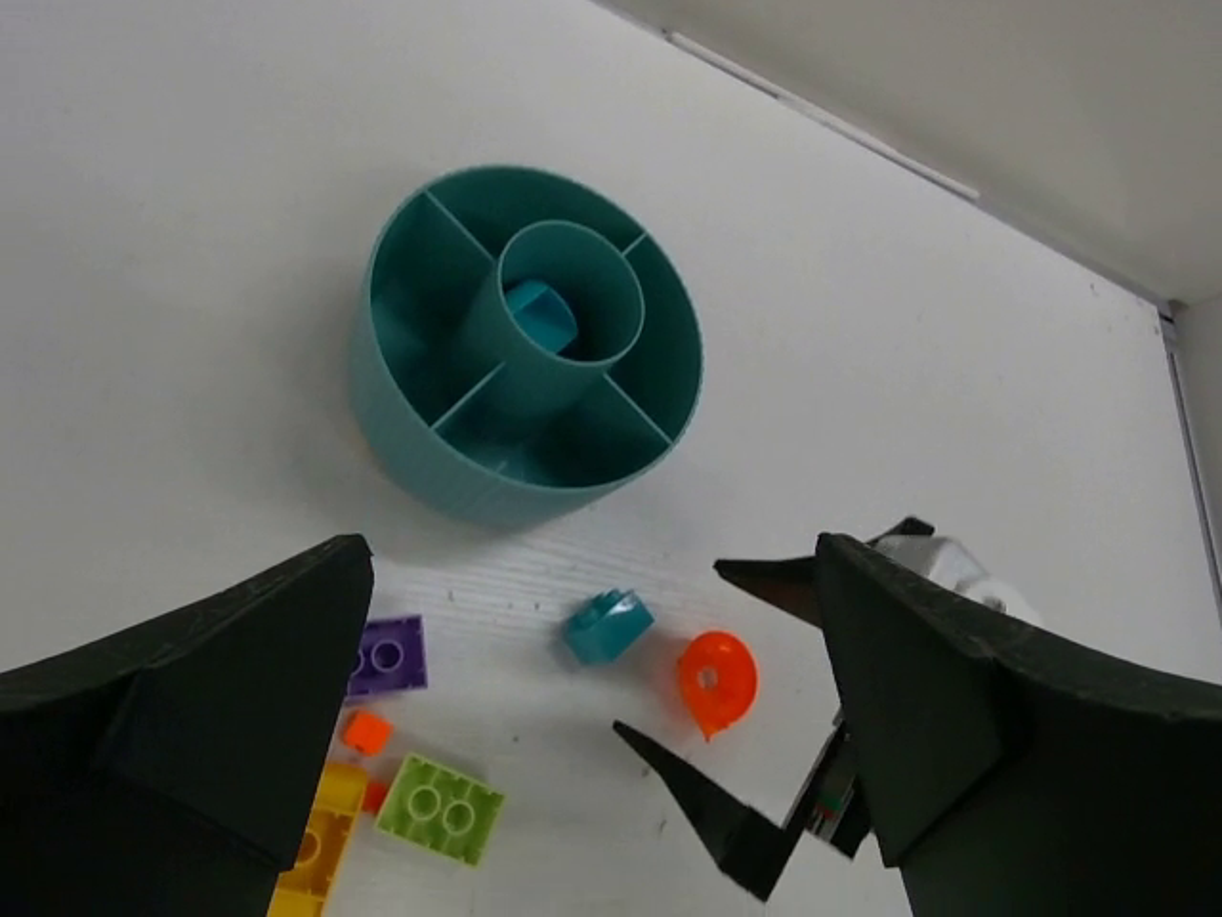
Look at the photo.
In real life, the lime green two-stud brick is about 4.7 centimeters long.
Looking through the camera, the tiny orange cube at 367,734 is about 30.7 centimeters away.
